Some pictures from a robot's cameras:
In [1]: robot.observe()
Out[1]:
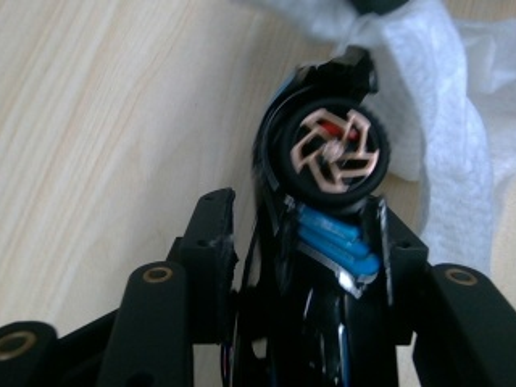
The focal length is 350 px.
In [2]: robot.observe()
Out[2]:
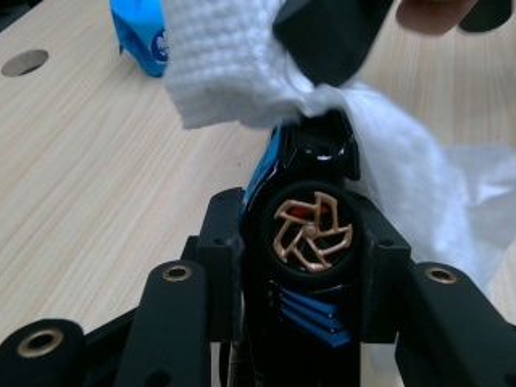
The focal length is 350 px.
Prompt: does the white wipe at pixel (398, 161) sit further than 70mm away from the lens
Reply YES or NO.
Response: YES

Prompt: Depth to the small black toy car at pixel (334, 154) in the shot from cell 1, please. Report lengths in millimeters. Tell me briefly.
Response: I'd say 83mm.

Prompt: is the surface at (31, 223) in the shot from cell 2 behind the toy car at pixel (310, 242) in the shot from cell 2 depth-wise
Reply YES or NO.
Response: YES

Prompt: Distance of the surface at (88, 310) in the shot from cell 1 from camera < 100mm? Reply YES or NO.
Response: NO

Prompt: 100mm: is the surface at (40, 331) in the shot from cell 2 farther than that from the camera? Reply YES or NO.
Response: NO

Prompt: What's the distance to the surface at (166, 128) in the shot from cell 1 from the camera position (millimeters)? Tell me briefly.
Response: About 142mm from the camera.

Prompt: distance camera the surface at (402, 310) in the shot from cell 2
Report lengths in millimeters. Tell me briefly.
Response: Maybe 71mm.

